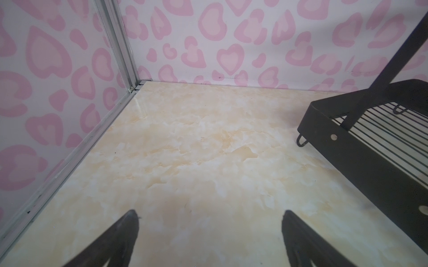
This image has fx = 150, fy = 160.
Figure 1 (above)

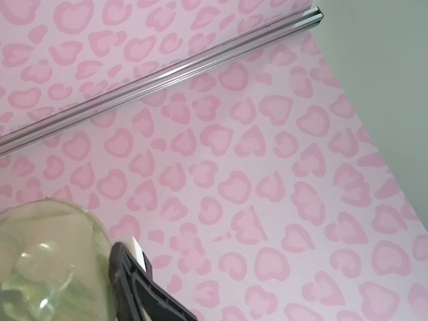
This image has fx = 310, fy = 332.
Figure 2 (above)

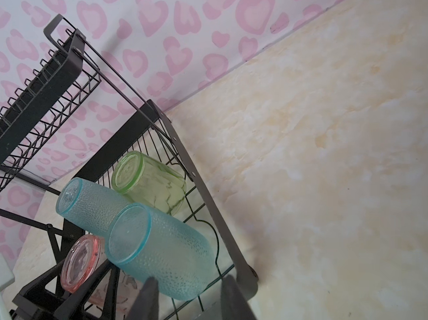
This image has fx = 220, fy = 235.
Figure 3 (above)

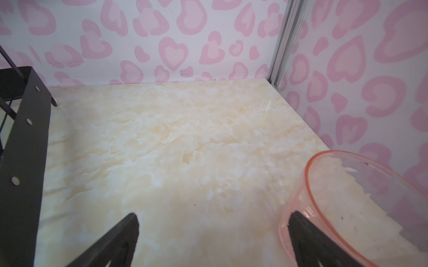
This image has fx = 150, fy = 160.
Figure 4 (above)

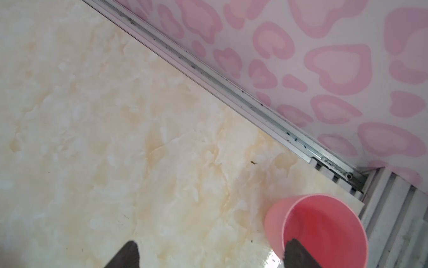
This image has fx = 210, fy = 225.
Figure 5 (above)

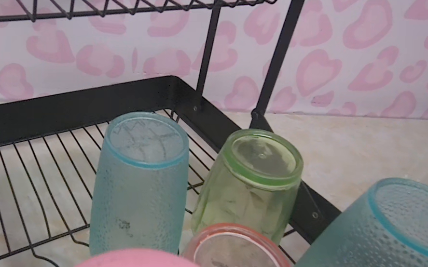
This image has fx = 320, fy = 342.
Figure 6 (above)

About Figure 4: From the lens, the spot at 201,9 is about 34.8 cm away.
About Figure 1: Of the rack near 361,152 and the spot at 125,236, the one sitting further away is the rack near 361,152.
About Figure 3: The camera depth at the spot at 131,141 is 52.1 cm.
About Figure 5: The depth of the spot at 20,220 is 28.7 cm.
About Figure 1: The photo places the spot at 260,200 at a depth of 20.0 cm.
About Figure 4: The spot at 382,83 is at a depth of 24.0 cm.
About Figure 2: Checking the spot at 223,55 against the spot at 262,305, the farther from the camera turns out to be the spot at 223,55.
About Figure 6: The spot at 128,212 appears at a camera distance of 20.6 cm.
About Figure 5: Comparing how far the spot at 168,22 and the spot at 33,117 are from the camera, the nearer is the spot at 33,117.
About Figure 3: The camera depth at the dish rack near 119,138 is 50.4 cm.
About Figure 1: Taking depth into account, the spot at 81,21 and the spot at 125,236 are 41.1 cm apart.
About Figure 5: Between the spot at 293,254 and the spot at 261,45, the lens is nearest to the spot at 293,254.
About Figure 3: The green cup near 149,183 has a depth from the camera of 29.7 cm.
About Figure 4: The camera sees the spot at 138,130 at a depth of 26.9 cm.
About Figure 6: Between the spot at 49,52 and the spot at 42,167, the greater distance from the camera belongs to the spot at 49,52.
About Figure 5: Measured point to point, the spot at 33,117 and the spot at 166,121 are 20.7 cm apart.
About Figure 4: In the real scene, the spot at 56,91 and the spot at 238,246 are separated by 46.8 cm, point to point.
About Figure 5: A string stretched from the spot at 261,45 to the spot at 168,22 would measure 19.3 cm.
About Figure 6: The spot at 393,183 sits 23.5 cm from the camera.
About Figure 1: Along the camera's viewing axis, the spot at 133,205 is 19.4 cm out.
